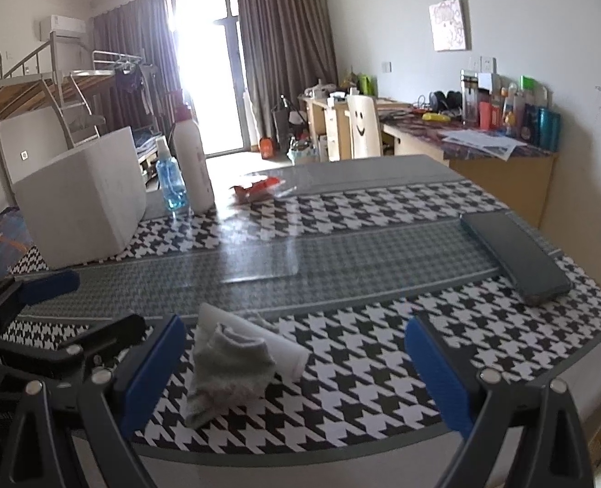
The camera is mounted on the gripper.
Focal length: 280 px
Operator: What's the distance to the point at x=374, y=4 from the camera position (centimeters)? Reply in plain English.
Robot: Relative to the camera, the point at x=374, y=4 sits at a depth of 163.6 centimeters.
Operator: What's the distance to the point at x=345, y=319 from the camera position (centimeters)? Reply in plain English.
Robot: Relative to the camera, the point at x=345, y=319 sits at a depth of 21.8 centimeters.
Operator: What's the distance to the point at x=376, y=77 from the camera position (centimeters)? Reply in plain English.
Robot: Relative to the camera, the point at x=376, y=77 sits at a depth of 211.7 centimeters.
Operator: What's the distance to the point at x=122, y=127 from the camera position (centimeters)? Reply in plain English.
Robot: Relative to the camera, the point at x=122, y=127 sits at a depth of 317.0 centimeters.
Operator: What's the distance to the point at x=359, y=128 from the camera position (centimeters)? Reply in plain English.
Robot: Relative to the camera, the point at x=359, y=128 sits at a depth of 117.3 centimeters.
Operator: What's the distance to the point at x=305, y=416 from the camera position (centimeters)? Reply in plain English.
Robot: Relative to the camera, the point at x=305, y=416 sits at a depth of 15.1 centimeters.
